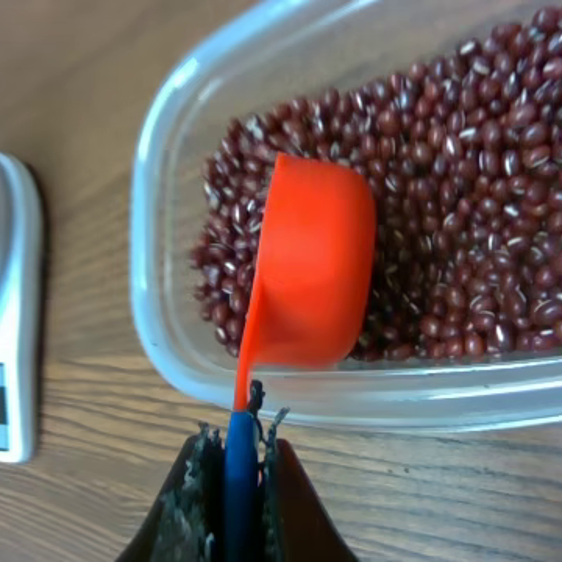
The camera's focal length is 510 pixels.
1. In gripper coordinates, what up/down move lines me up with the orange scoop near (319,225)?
up 3.0cm
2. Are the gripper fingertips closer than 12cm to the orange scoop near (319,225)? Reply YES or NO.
YES
